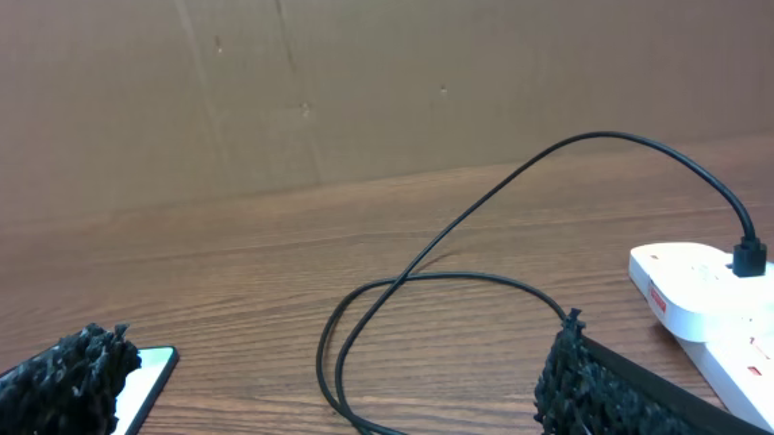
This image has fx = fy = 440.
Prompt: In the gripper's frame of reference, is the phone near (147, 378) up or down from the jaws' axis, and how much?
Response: 0.219m down.

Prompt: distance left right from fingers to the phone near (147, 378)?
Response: 0.157m to the left.

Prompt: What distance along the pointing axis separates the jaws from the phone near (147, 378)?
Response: 0.189m.

